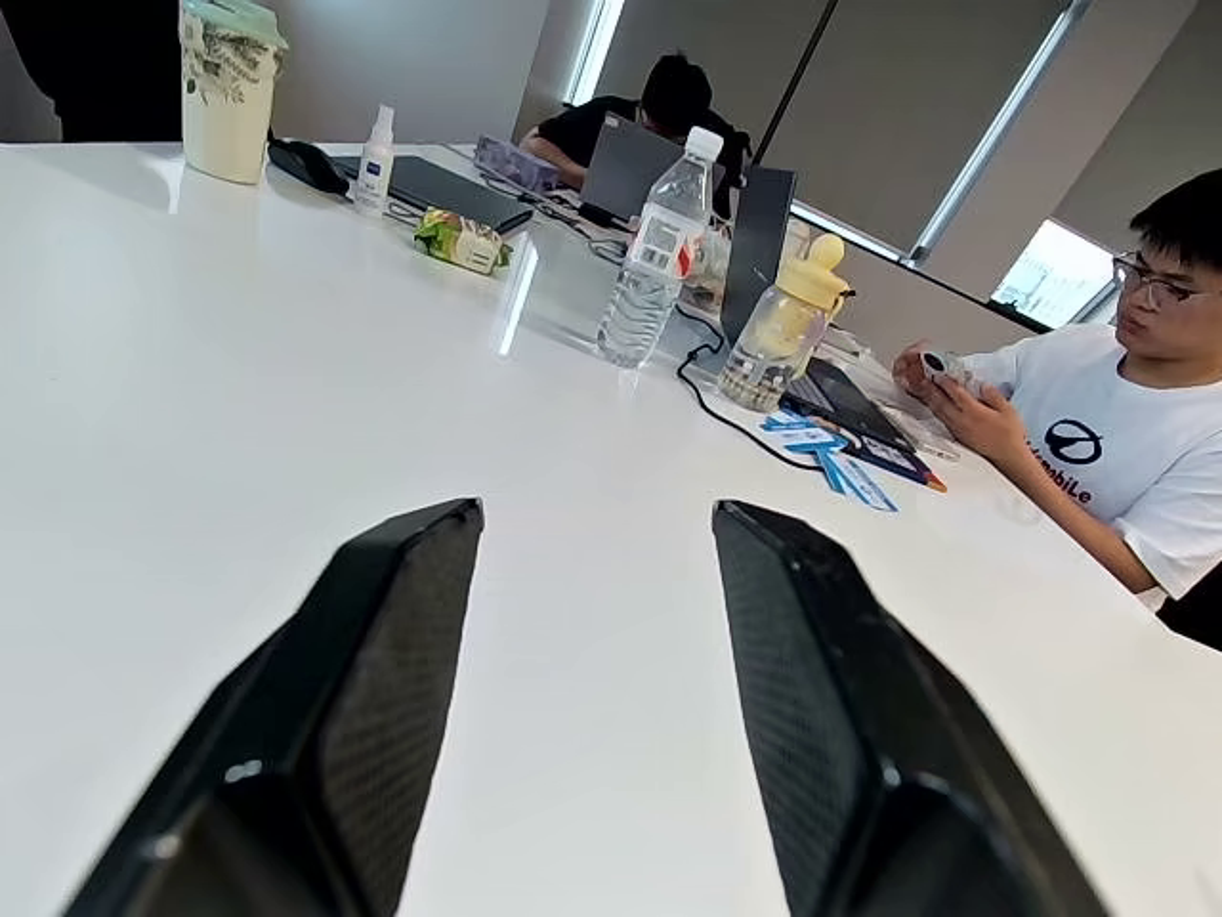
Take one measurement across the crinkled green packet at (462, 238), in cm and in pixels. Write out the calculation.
Actual size ~ 5.4 cm
Opposite edges: (453, 264), (470, 221)
Size in the image = sqrt((470 - 453)**2 + (264 - 221)**2) = 46 px
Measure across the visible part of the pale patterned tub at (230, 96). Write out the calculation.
Actual size ~ 8.6 cm
Opposite edges: (182, 92), (273, 92)
Size in the image = 273 - 182 = 91 px
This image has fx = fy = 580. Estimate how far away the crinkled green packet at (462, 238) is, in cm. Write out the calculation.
Depth = focal length * actual size / size in the image = 580 * 5.4 / 46 = 68.1 cm
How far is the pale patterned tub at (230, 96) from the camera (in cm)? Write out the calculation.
Depth = focal length * actual size / size in the image = 580 * 8.6 / 91 = 54.8 cm
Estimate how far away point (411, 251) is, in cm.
66.9
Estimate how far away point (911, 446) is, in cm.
83.0
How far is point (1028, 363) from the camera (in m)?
1.052
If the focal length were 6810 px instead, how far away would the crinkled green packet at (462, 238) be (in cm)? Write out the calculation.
Depth = focal length * actual size / size in the image = 6810 * 5.4 / 46 = 799.4 cm
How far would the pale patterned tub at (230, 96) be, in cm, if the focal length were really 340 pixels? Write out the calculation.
Depth = focal length * actual size / size in the image = 340 * 8.6 / 91 = 32.1 cm
